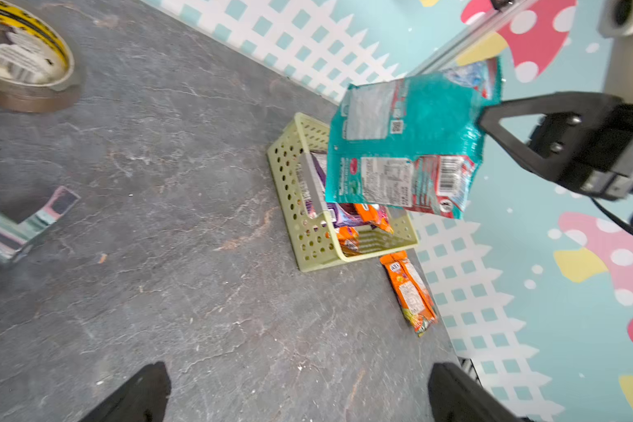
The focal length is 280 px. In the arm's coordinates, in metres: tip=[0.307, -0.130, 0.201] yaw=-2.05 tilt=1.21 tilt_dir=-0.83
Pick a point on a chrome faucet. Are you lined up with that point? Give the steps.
Chrome faucet: at (1, 239)
Where the gripper would land, going straight down: (128, 407)
Offset right in the image: about -0.110 m
Offset up in the image: about 0.081 m
Image right, in the arm's axes = (cos(yaw), sin(yaw)) = (cos(-2.05), sin(-2.05)) = (-0.461, -0.887)
Image up, in the arm's axes = (-sin(yaw), cos(yaw)) = (0.887, -0.461)
Move = offset right * image right + offset up * image up = -0.110 * (-0.461, -0.887) + 0.081 * (0.887, -0.461) = (0.123, 0.060) m
Goal = tip + move = (0.307, -0.130) + (0.123, 0.060) = (0.430, -0.070) m
Length of the move = sqrt(0.123^2 + 0.060^2) = 0.137 m
Lined up (within 0.02 m)? 0.137 >= 0.02, so no
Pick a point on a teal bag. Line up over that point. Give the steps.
Teal bag: at (406, 140)
Where the gripper would land, going straight down: (128, 407)
Offset right in the image: about 0.134 m
Offset up in the image: about 0.210 m
Image right, in the arm's axes = (cos(yaw), sin(yaw)) = (cos(-2.05), sin(-2.05)) = (-0.461, -0.887)
Image up, in the arm's axes = (-sin(yaw), cos(yaw)) = (0.887, -0.461)
Move = offset right * image right + offset up * image up = 0.134 * (-0.461, -0.887) + 0.210 * (0.887, -0.461) = (0.124, -0.216) m
Goal = tip + move = (0.307, -0.130) + (0.124, -0.216) = (0.431, -0.346) m
Length of the move = sqrt(0.124^2 + (-0.216)^2) = 0.249 m
Lined up before the move (within 0.02 m)? 0.249 >= 0.02, so no
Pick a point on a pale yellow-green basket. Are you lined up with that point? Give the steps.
Pale yellow-green basket: at (319, 252)
Where the gripper would land, going straight down: (128, 407)
Offset right in the image: about 0.170 m
Offset up in the image: about 0.169 m
Image right, in the arm's axes = (cos(yaw), sin(yaw)) = (cos(-2.05), sin(-2.05)) = (-0.461, -0.887)
Image up, in the arm's axes = (-sin(yaw), cos(yaw)) = (0.887, -0.461)
Move = offset right * image right + offset up * image up = 0.170 * (-0.461, -0.887) + 0.169 * (0.887, -0.461) = (0.072, -0.229) m
Goal = tip + move = (0.307, -0.130) + (0.072, -0.229) = (0.379, -0.359) m
Length of the move = sqrt(0.072^2 + (-0.229)^2) = 0.240 m
Lined up (within 0.02 m)? 0.240 >= 0.02, so no
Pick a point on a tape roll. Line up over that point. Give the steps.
Tape roll: at (4, 88)
Where the gripper would land, going straight down: (128, 407)
Offset right in the image: about -0.157 m
Offset up in the image: about 0.189 m
Image right, in the arm's axes = (cos(yaw), sin(yaw)) = (cos(-2.05), sin(-2.05)) = (-0.461, -0.887)
Image up, in the arm's axes = (-sin(yaw), cos(yaw)) = (0.887, -0.461)
Move = offset right * image right + offset up * image up = -0.157 * (-0.461, -0.887) + 0.189 * (0.887, -0.461) = (0.240, 0.052) m
Goal = tip + move = (0.307, -0.130) + (0.240, 0.052) = (0.547, -0.078) m
Length of the move = sqrt(0.240^2 + 0.052^2) = 0.246 m
Lined up before the move (within 0.02 m)? 0.246 >= 0.02, so no
